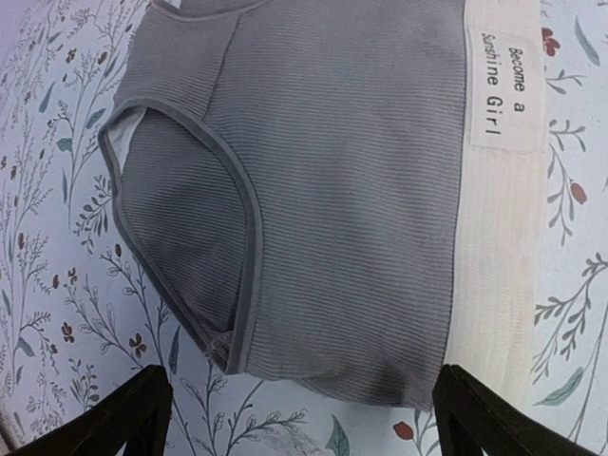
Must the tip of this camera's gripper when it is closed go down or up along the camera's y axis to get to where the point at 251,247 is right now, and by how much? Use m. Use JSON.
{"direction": "up", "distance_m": 0.041}

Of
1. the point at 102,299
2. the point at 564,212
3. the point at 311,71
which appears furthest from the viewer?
the point at 102,299

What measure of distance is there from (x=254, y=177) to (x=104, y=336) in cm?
14.4

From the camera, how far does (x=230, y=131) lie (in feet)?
0.51

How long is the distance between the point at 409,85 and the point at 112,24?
0.24 m

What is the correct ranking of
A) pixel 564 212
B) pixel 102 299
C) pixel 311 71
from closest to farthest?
pixel 564 212 → pixel 311 71 → pixel 102 299

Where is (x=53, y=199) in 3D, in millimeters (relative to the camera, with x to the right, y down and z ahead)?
(-191, -19, 199)

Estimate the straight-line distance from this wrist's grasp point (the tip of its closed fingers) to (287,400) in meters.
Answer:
0.06

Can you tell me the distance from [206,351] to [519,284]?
0.15 m

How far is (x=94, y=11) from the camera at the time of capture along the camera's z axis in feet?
0.69

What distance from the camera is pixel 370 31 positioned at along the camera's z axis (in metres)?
0.14

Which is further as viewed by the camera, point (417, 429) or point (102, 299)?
point (102, 299)

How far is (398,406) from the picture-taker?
0.12 meters

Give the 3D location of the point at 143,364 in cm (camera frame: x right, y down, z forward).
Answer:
(-9.3, 8.3, 16.3)

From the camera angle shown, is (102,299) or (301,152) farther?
(102,299)

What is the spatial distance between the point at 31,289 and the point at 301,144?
0.25 meters

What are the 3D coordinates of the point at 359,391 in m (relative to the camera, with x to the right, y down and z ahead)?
(0.026, 0.074, 0.129)

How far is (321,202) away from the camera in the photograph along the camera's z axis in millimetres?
140

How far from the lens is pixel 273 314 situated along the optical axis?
5.61 inches

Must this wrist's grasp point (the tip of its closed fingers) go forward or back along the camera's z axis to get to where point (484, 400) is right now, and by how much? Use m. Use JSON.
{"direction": "back", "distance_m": 0.027}

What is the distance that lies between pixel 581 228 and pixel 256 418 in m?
0.18

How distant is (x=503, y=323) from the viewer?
0.11 metres

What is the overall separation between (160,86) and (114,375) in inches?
7.30

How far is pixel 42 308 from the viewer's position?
0.651ft

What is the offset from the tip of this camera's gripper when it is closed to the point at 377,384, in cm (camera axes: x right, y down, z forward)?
(3.3, 1.8, 3.3)

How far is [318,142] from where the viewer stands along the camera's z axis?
14.2cm

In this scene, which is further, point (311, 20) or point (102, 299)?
point (102, 299)
